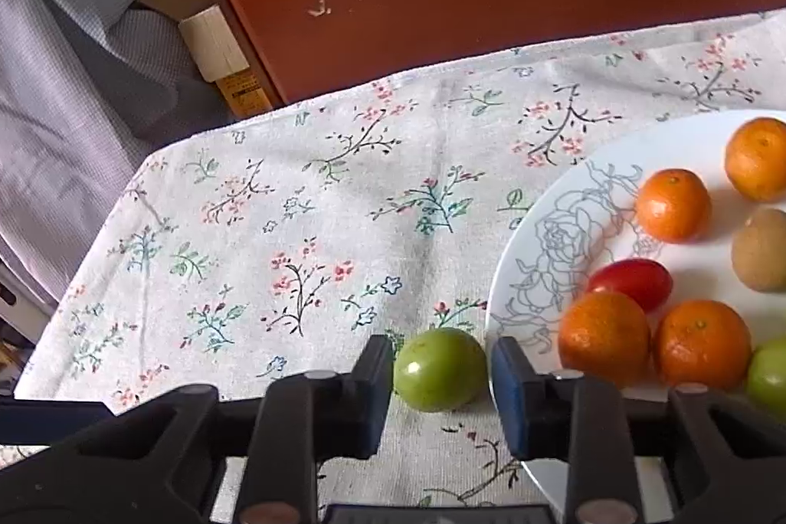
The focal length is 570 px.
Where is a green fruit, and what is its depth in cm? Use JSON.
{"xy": [438, 365], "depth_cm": 18.3}
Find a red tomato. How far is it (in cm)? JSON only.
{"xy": [643, 280], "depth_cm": 18.5}
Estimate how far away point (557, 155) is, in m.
0.275
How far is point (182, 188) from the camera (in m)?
0.374
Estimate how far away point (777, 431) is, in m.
0.072
